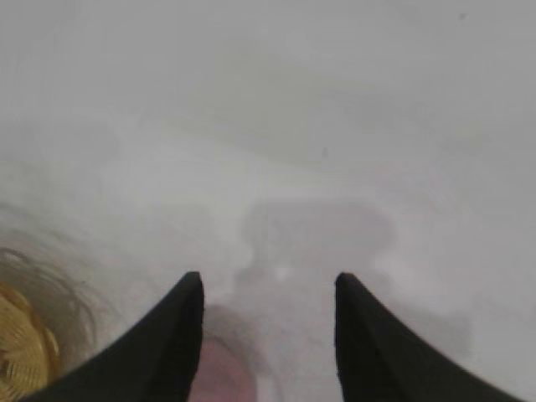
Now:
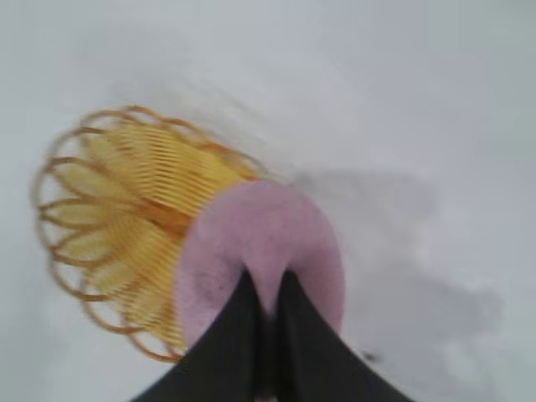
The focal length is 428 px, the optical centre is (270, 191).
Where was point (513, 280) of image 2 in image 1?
[276, 304]
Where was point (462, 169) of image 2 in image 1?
[209, 217]
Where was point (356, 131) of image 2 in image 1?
[110, 210]
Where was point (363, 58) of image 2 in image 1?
[101, 142]
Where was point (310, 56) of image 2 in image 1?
[53, 152]
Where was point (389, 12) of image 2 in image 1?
[113, 97]
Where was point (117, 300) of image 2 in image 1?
out of view
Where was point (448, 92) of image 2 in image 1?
[180, 153]
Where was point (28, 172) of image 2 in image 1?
out of view
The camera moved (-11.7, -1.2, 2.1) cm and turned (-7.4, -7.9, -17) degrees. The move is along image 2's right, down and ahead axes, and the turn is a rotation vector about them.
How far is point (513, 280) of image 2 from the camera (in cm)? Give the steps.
Match in image 1: (276, 304)
Lens distortion: small
Corrected for the turn = (276, 304) rotated by (7.4, 7.9, 17) degrees = (309, 253)
Shift in x = 309 - 513 = -204 px
Pixels from centre = 309 - 270 = 39 px
Depth = (focal length * move right - pixels from centre * move ahead) / shift = (428 * (-11.7) - 39 * 2.1) / (-204) = (-5007.6 - 81.9) / (-204) = -5089.5 / (-204) = 24.9 cm
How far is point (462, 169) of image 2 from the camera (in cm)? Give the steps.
Match in image 1: (209, 217)
Lens distortion: small
Corrected for the turn = (209, 217) rotated by (7.4, 7.9, 17) degrees = (271, 152)
Shift in x = 271 - 462 = -191 px
Pixels from centre = 271 - 270 = 1 px
Depth = (focal length * move right - pixels from centre * move ahead) / shift = (428 * (-11.7) - 1 * 2.1) / (-191) = (-5007.6 - 2.1) / (-191) = -5009.7 / (-191) = 26.2 cm
